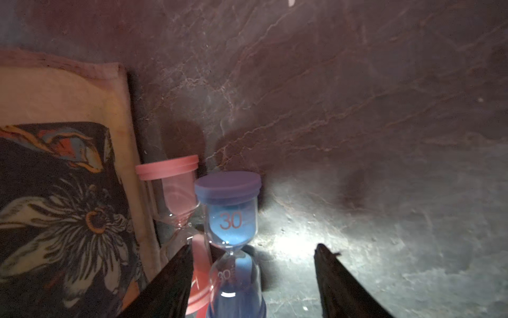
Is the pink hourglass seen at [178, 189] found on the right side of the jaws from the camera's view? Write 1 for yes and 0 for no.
0
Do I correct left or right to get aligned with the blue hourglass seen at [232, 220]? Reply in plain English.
For alignment with the blue hourglass seen at [232, 220], the direction of travel is left.
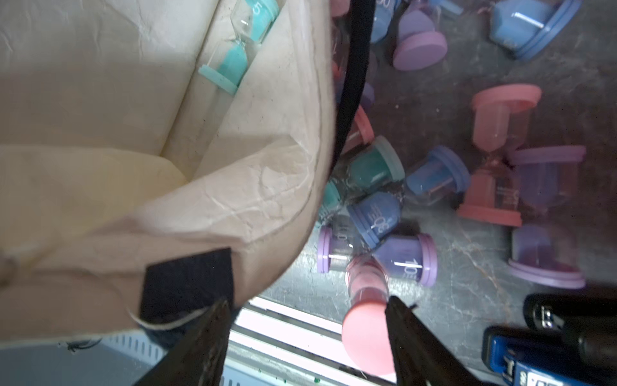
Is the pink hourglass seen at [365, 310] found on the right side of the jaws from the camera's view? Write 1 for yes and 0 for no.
1
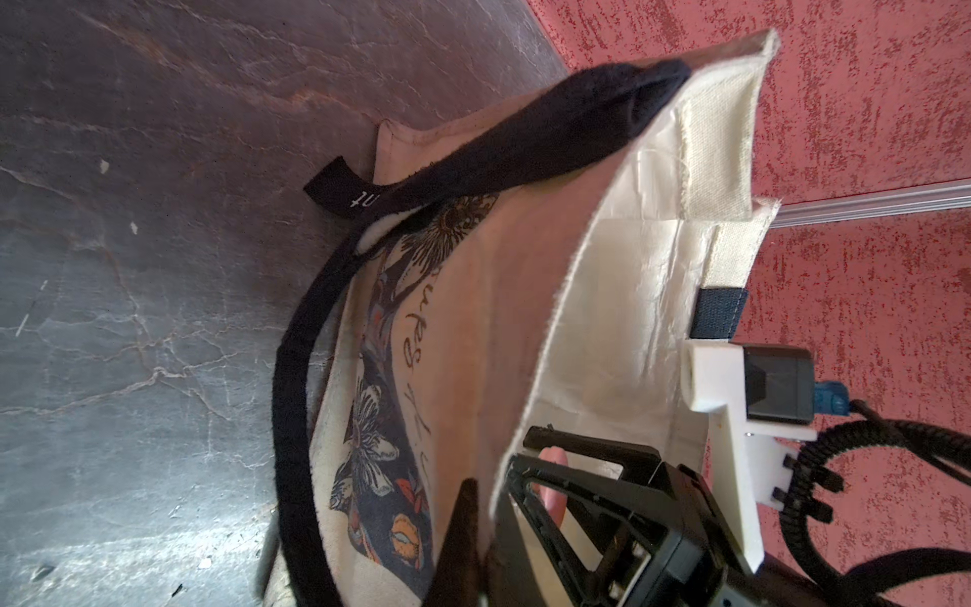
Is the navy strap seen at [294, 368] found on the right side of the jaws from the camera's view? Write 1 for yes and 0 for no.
0
